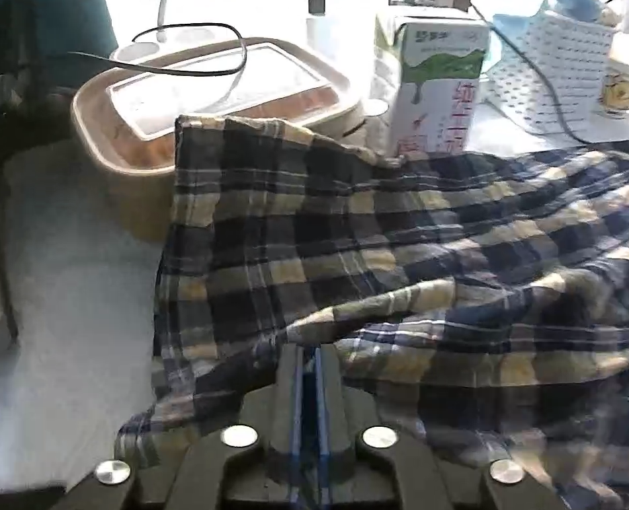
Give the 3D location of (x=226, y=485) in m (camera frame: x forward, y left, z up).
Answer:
(0.065, 0.016, -0.043)

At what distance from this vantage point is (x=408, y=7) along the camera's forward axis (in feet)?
0.705

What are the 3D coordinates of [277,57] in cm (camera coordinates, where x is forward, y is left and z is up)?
(24.6, 2.4, 13.1)

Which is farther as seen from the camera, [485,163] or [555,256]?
[485,163]

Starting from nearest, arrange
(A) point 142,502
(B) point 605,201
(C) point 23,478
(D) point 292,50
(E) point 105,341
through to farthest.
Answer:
(A) point 142,502 → (C) point 23,478 → (E) point 105,341 → (B) point 605,201 → (D) point 292,50

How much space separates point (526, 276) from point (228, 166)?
0.146m

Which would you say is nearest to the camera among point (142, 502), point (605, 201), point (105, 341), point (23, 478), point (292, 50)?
point (142, 502)

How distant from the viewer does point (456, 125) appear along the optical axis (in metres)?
0.266

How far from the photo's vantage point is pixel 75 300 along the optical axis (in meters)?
0.184

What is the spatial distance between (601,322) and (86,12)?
35.6 cm

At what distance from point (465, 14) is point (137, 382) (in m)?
0.282

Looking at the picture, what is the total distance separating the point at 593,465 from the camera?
11.5 centimetres

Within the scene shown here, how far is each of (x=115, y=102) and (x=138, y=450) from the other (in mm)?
179

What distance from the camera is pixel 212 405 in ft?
0.393

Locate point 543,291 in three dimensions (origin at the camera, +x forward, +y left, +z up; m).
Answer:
(0.137, -0.087, -0.014)

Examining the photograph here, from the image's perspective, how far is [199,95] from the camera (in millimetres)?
208

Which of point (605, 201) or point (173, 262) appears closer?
point (173, 262)

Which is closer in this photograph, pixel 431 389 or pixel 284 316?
pixel 431 389

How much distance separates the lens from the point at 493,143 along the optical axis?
296 mm

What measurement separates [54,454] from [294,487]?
0.421ft

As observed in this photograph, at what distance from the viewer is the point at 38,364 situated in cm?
15.6

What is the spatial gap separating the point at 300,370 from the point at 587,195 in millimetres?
224

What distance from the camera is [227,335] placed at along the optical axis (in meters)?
0.153
